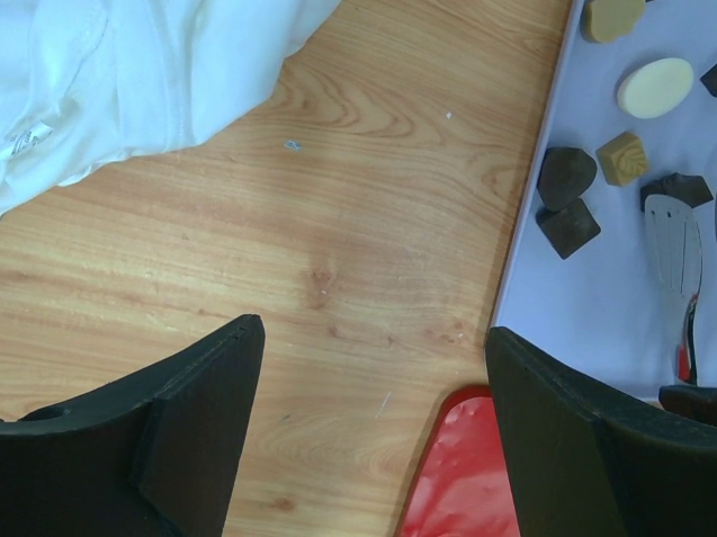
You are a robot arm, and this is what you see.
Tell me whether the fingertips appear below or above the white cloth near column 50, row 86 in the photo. Below
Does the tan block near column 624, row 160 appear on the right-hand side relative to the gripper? Yes
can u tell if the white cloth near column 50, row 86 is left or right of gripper left
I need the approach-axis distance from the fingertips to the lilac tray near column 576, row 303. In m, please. 0.11
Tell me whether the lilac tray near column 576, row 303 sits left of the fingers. No
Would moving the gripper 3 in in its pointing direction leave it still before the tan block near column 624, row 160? Yes
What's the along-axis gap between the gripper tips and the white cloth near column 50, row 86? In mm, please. 82
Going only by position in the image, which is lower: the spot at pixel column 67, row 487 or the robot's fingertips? The spot at pixel column 67, row 487
